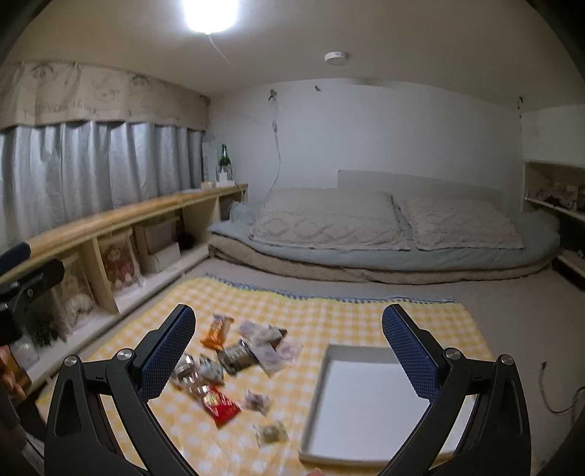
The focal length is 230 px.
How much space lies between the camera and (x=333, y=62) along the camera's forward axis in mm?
820

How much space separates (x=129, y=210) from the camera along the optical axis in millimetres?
656

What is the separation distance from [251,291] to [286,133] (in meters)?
0.99

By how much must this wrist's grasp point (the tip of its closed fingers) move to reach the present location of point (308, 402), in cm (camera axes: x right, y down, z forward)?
(4.2, 28.9, 24.5)

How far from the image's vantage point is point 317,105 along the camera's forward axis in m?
1.18

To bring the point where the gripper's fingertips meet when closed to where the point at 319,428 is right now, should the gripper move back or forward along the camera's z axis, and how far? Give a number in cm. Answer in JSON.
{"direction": "forward", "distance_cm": 17.6}

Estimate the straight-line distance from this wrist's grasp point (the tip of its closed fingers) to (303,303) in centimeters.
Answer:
60.4

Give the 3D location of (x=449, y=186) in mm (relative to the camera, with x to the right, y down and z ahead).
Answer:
(989, -336, 1089)

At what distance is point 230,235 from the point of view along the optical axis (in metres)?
1.03

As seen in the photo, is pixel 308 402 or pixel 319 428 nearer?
pixel 319 428

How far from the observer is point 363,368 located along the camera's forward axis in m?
0.44

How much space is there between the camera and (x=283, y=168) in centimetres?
137.1

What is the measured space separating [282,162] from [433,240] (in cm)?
98.1

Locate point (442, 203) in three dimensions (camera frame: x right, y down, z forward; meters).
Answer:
(0.836, -0.208, 1.000)

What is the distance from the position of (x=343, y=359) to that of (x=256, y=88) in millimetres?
1525

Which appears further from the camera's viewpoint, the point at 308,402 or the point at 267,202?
the point at 267,202

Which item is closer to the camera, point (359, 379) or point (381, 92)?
point (359, 379)

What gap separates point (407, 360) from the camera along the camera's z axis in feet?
0.25

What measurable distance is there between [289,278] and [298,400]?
1.890ft

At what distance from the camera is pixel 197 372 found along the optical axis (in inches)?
16.88

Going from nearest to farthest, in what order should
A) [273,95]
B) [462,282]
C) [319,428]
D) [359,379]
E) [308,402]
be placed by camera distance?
[319,428] < [308,402] < [359,379] < [462,282] < [273,95]

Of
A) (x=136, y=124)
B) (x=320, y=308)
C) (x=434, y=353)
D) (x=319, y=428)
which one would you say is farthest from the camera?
(x=136, y=124)

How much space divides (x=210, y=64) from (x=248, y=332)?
48.42 inches

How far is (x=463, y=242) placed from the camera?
0.81 meters

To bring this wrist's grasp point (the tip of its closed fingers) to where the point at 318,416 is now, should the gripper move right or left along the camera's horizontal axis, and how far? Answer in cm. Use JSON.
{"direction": "right", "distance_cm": 5.8}

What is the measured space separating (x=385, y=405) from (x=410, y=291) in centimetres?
55.0

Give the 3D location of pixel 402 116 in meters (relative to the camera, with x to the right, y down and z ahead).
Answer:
(0.673, -0.735, 1.053)
